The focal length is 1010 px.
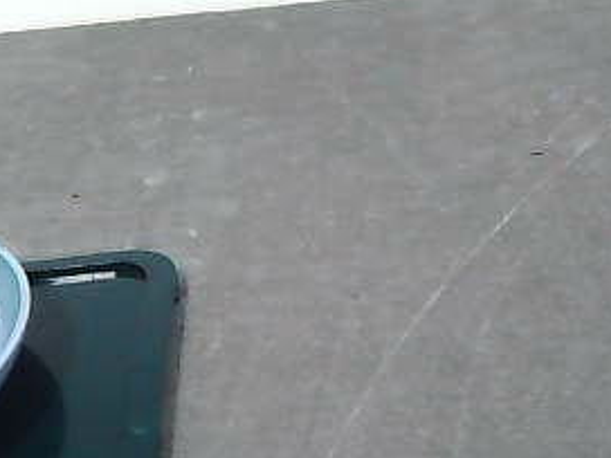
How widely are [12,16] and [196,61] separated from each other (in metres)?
0.18

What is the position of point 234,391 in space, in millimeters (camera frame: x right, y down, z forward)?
(-25, 57, 349)

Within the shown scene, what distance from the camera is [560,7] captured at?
68.6 cm

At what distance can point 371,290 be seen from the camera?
1.311 ft

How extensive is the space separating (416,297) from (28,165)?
24.7 centimetres

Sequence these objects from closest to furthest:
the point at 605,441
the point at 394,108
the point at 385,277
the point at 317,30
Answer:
the point at 605,441 → the point at 385,277 → the point at 394,108 → the point at 317,30

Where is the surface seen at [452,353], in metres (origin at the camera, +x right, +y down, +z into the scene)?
(0.052, 0.044, 0.358)

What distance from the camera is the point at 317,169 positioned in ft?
1.64

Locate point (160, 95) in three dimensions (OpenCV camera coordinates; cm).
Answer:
(-8.7, -7.9, 61.2)

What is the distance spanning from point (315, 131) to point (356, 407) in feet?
0.78

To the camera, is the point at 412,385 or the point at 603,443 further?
the point at 412,385

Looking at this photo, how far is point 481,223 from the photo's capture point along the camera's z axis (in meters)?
0.44

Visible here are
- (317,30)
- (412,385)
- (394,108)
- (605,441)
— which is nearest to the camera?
(605,441)

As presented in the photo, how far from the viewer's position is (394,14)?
27.73 inches

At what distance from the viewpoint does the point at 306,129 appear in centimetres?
54.8

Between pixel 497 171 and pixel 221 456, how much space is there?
8.76 inches

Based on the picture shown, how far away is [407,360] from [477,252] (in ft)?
0.26

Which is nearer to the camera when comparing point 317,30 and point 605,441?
point 605,441

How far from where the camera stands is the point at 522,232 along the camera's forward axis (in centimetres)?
42.9

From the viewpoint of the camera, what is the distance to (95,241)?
1.496 feet

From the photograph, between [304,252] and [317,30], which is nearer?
[304,252]

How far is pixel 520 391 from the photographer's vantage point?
0.34 metres

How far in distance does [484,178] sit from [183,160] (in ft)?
0.51
